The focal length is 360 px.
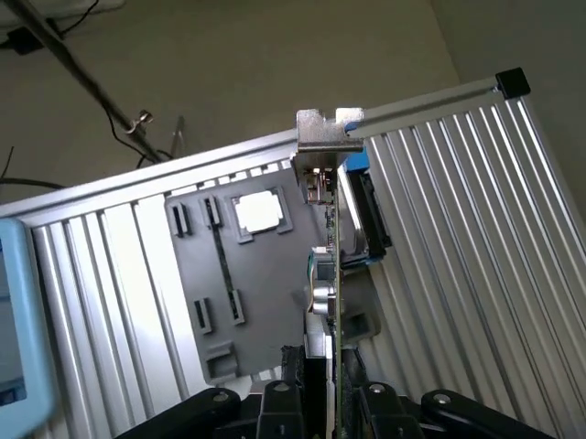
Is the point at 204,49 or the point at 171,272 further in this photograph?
the point at 204,49

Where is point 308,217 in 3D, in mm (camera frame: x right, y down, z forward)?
(19, -8, 431)

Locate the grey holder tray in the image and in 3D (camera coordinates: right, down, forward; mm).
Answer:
(266, 301), at (-29, 89, 412)

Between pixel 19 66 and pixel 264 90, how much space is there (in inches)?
36.84

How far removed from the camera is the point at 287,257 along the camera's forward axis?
0.421 m

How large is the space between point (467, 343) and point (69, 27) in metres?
1.720

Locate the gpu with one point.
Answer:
[336,275]

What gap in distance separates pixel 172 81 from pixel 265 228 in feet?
3.947

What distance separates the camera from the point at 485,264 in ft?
1.467

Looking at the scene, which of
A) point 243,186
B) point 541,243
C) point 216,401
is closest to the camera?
point 216,401

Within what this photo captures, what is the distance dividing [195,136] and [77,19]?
701 mm

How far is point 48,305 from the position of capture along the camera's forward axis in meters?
0.395

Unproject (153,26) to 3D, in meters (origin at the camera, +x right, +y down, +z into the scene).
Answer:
(-0.558, -0.795, 1.432)

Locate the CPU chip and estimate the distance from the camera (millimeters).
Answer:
(259, 211), 413 millimeters

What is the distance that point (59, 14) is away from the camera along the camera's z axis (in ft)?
4.603

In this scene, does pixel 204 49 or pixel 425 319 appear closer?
pixel 425 319

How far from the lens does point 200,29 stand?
1.443 meters

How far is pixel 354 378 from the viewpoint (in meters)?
0.111

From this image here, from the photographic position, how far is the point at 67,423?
378 mm

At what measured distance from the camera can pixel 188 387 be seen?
395 millimetres
